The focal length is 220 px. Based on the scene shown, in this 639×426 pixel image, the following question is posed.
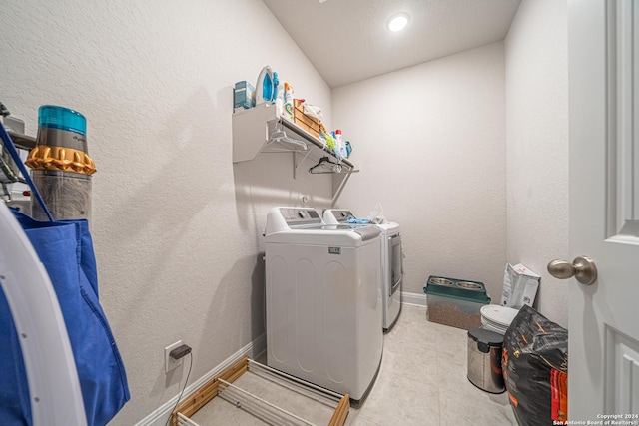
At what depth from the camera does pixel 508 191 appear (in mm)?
2061

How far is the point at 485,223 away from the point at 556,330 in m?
1.41

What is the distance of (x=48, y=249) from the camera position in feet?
1.26

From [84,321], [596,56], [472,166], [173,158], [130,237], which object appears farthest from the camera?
[472,166]

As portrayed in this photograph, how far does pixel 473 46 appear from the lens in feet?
7.30

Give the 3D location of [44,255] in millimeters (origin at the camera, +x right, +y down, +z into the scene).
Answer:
(-479, 75, 376)

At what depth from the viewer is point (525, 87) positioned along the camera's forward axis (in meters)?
1.62

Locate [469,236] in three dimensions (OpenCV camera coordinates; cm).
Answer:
(158, 25, 227)

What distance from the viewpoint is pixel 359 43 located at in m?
2.15

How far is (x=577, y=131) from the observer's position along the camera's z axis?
603 millimetres

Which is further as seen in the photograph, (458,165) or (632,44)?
(458,165)

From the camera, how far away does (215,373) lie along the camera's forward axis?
1.28 m

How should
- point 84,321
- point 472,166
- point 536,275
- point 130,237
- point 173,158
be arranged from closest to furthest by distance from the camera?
point 84,321 < point 130,237 < point 173,158 < point 536,275 < point 472,166

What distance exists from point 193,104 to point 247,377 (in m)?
1.67

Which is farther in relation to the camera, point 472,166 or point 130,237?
point 472,166

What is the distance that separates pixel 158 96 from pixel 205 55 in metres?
0.44

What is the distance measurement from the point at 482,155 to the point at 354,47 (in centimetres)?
171

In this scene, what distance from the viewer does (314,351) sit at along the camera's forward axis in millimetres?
1271

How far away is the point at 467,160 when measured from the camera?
2271 mm

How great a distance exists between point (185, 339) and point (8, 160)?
1.01 metres

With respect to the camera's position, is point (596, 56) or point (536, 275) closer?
point (596, 56)

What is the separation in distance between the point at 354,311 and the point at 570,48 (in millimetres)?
1260

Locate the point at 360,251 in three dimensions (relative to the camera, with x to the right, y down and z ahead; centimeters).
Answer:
(23, 22, 120)
